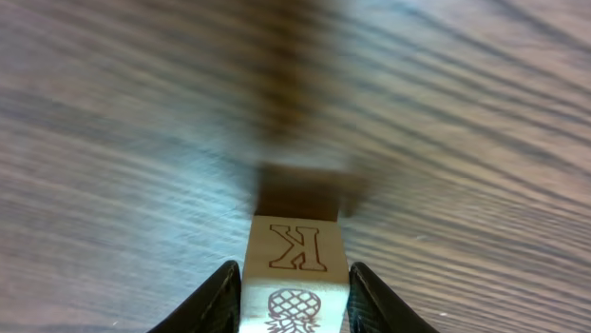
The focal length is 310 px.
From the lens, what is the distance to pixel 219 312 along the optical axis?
0.236ft

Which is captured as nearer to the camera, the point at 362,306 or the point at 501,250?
the point at 362,306

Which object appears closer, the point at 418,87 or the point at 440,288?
the point at 418,87

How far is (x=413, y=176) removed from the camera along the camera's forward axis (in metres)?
0.104

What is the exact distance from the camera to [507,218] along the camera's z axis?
0.367 feet

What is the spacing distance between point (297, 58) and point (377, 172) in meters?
0.045

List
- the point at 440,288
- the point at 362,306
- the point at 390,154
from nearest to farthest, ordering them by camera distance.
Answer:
the point at 362,306, the point at 390,154, the point at 440,288

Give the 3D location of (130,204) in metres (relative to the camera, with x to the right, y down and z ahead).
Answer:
(-0.058, 0.013, 0.107)

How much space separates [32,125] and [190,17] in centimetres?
6.1

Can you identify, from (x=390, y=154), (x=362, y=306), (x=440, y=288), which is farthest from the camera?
(x=440, y=288)

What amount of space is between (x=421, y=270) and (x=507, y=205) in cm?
4.0

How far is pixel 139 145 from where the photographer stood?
9.8 cm

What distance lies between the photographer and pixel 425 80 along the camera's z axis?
9.0 centimetres

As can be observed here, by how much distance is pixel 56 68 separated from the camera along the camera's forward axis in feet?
0.285

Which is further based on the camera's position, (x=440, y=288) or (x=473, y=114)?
(x=440, y=288)

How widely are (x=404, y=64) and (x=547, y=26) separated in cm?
3.9

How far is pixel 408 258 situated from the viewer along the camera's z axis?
0.392 feet

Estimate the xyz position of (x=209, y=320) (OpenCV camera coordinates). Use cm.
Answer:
(-1.8, 3.2, 6.5)

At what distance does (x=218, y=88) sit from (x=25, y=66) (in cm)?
5.5

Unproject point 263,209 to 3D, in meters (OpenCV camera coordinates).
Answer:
(-0.011, 0.015, 0.109)

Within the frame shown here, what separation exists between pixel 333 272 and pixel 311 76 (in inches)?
2.22

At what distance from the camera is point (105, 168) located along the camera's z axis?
0.101m

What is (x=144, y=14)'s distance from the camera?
0.267 ft
